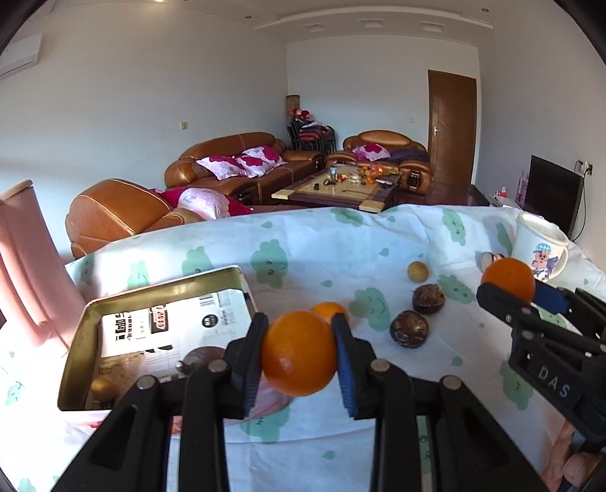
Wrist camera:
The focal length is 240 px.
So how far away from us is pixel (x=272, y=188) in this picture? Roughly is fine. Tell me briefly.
Along the camera's viewing axis, pixel (x=272, y=188) is 97 inches out.

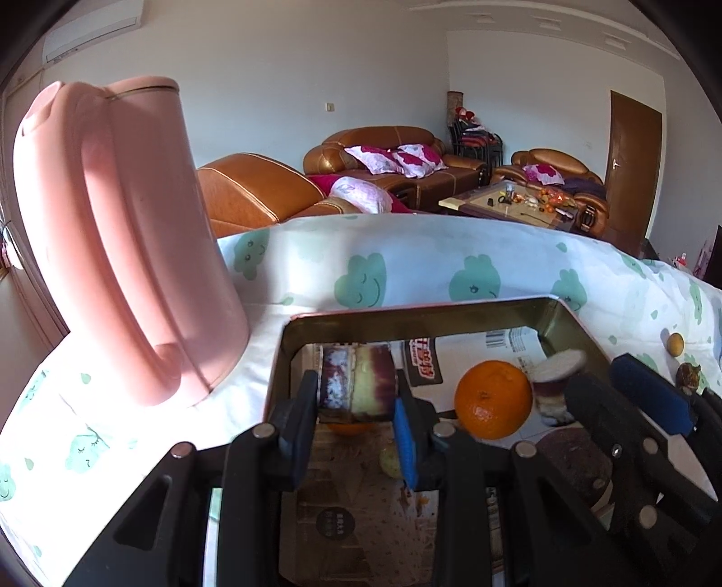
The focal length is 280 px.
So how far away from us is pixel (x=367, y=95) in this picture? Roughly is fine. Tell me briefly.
Along the camera's viewing axis, pixel (x=367, y=95) is 94 inches out.

